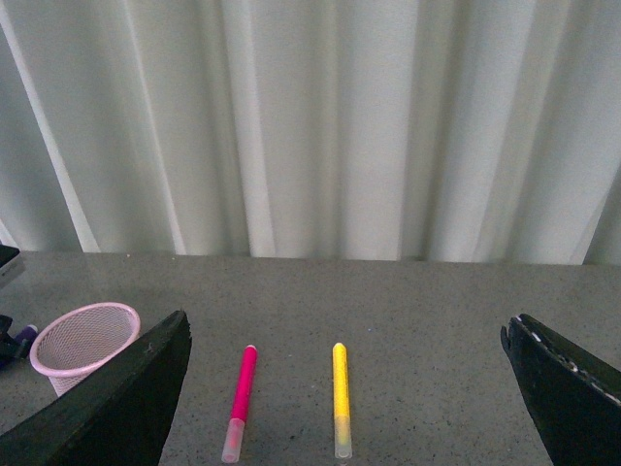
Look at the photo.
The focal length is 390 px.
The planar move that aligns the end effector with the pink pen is 8.0 cm to the left and 27.0 cm down.
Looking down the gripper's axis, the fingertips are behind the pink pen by 12.7 cm.
